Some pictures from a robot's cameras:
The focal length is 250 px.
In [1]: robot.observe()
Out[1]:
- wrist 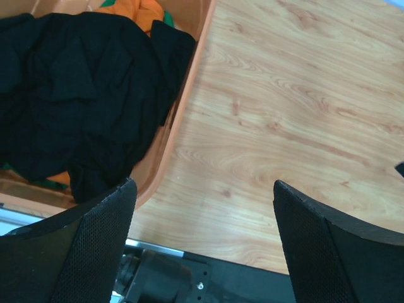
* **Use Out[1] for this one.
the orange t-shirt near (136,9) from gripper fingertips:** 38.5 centimeters
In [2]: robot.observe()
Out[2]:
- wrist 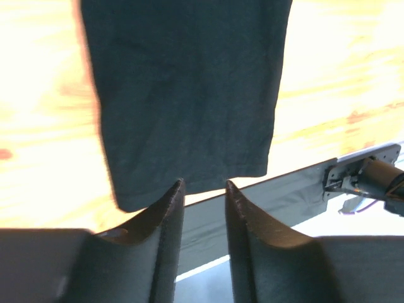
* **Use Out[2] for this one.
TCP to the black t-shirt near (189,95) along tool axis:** 13.5 centimeters
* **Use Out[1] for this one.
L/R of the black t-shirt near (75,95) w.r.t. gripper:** left
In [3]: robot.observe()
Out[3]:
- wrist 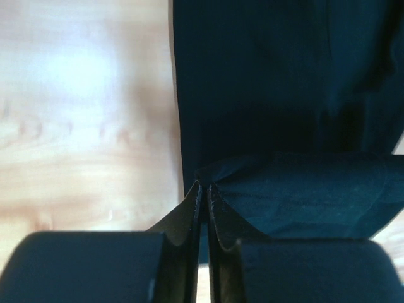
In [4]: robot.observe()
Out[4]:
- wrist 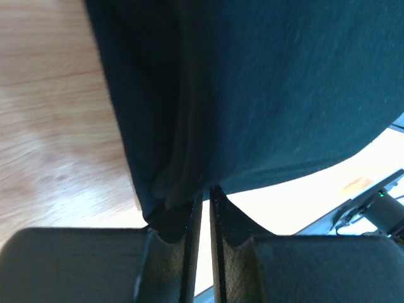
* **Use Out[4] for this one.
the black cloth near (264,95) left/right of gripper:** right
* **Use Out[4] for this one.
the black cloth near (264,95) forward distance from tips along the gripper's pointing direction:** 1.7 centimeters
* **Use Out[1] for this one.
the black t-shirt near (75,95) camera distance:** 31.7 centimeters
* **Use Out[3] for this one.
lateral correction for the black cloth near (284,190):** right
